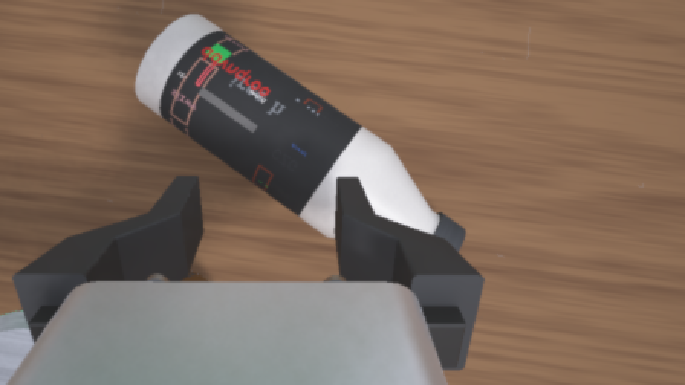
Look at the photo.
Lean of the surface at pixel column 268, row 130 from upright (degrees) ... 81
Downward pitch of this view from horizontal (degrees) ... 85
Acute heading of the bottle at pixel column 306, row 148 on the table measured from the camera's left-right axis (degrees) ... 35
